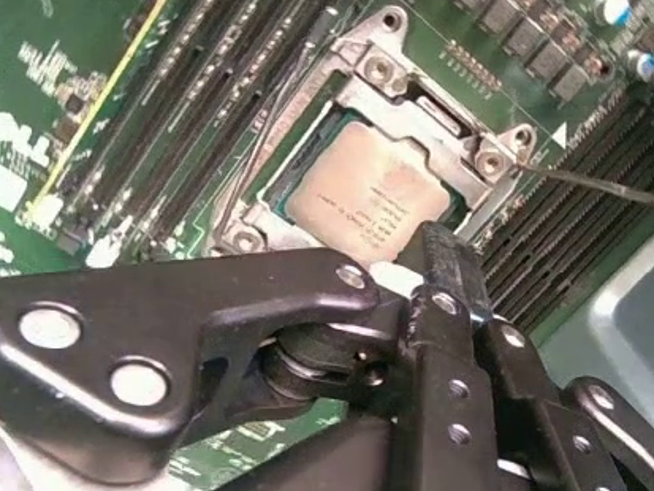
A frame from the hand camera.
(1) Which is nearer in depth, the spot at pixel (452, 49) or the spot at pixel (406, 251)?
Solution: the spot at pixel (406, 251)
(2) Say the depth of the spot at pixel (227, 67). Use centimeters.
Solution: 19.6 cm
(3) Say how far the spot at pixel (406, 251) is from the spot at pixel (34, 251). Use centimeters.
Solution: 13.5 cm
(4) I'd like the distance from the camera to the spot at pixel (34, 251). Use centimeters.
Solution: 22.3 cm
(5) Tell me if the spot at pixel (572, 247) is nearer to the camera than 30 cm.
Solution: yes
